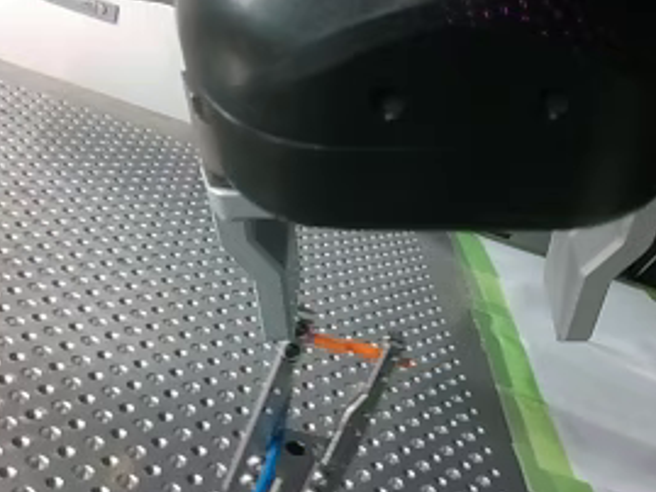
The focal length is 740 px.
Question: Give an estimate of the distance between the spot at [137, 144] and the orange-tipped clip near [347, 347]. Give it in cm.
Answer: approx. 56.3cm

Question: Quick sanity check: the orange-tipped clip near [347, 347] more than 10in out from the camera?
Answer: no

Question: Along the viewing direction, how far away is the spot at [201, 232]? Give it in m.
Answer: approx. 0.598m

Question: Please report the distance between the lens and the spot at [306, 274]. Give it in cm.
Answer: approx. 59.5cm

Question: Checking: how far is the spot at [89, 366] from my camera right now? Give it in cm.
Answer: approx. 40.7cm

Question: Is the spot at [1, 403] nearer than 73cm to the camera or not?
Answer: yes

